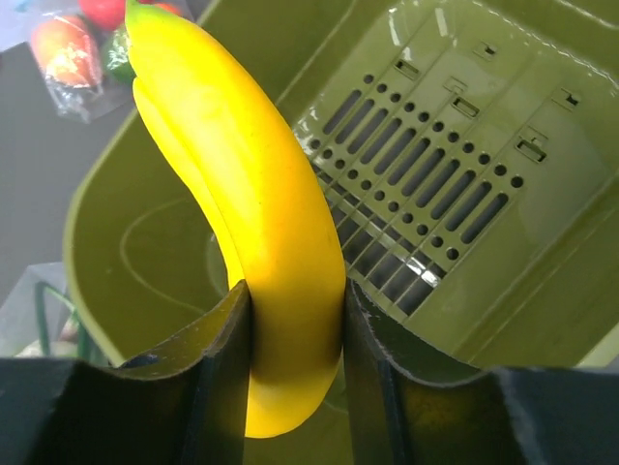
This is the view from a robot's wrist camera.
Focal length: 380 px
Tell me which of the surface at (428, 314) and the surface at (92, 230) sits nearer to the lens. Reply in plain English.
The surface at (92, 230).
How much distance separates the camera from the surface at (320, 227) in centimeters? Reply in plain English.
Its depth is about 12.0 cm.
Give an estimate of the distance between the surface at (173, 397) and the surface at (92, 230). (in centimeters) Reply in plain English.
Around 24.2 cm, point to point.
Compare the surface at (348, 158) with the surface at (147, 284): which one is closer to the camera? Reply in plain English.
Looks like the surface at (147, 284).
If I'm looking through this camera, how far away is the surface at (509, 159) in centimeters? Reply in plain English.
Depth: 30.5 cm.
